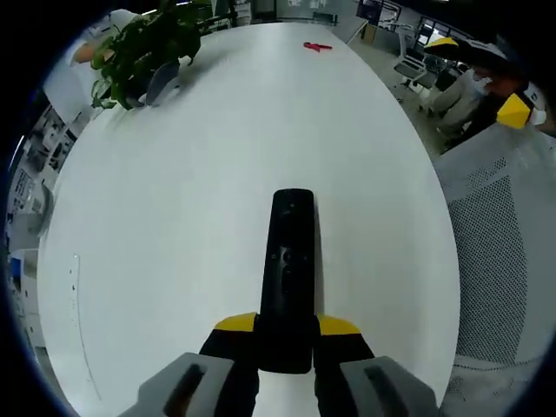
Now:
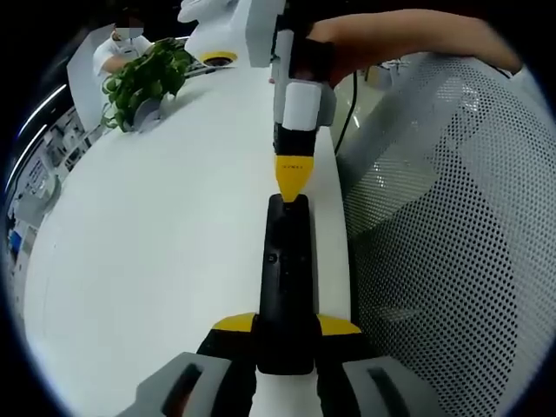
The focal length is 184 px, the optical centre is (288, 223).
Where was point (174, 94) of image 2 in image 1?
[190, 56]
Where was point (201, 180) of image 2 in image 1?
[332, 187]
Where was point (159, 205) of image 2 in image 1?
hidden
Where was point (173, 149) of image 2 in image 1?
[244, 131]
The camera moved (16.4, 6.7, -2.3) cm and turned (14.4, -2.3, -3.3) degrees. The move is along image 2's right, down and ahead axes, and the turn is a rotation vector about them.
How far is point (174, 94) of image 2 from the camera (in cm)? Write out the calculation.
In image 1: (190, 56)
Lens distortion: too large to triangulate
Estimated depth ≈ 40.7 cm
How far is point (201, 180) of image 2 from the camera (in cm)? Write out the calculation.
In image 1: (332, 187)
Lens distortion: too large to triangulate
Estimated depth ≈ 21.0 cm
